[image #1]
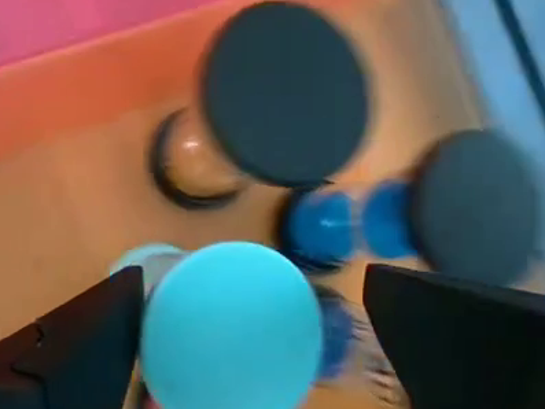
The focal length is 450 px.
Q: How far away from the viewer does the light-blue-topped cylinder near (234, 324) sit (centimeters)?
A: Around 9.7 centimeters
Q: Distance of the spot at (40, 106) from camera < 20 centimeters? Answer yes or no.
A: Yes
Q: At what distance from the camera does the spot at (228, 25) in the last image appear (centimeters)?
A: Around 10.6 centimeters
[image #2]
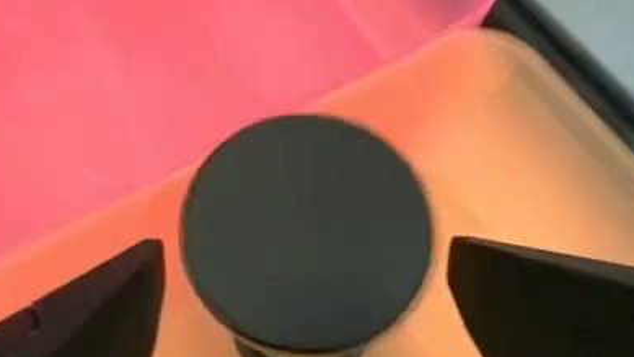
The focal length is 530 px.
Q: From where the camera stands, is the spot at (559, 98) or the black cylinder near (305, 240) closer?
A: The black cylinder near (305, 240)
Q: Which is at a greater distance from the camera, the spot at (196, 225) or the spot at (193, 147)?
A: The spot at (193, 147)
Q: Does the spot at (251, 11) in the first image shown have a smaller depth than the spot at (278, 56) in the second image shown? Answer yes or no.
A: Yes
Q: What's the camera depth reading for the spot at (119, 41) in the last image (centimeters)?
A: Around 23.5 centimeters
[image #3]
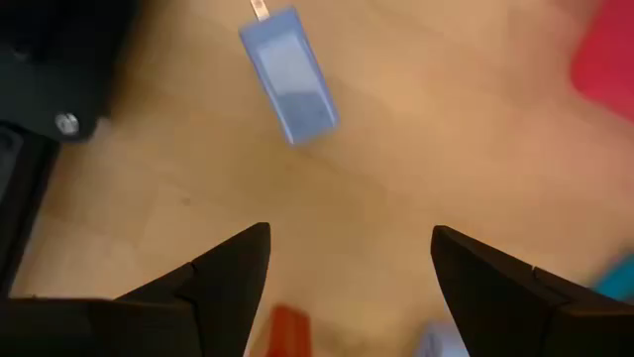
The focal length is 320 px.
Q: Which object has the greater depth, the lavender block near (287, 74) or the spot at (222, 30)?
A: The spot at (222, 30)
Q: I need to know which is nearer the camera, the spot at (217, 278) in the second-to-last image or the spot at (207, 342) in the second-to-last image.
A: The spot at (217, 278) in the second-to-last image
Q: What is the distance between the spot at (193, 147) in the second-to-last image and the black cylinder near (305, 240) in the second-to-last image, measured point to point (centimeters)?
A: Around 13.1 centimeters
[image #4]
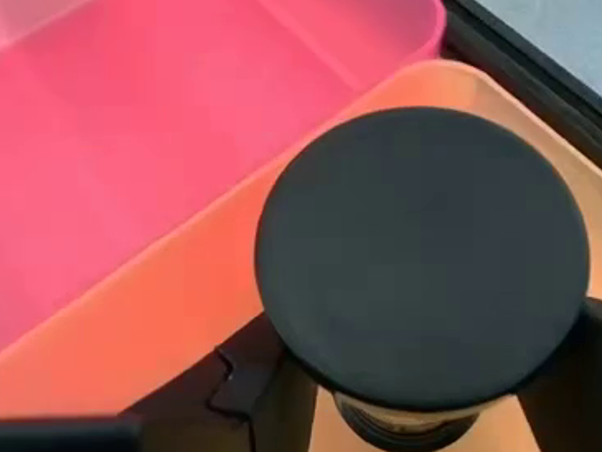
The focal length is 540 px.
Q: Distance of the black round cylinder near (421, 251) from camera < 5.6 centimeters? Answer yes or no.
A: No
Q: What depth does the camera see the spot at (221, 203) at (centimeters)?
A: Around 13.9 centimeters
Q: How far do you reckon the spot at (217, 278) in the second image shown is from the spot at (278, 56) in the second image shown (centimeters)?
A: Around 16.1 centimeters
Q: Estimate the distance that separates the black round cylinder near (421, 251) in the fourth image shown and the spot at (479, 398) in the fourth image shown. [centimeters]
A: Around 2.1 centimeters
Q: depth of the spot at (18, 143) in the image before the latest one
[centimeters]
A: Around 15.8 centimeters
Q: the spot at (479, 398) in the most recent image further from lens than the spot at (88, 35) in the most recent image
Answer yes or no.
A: No
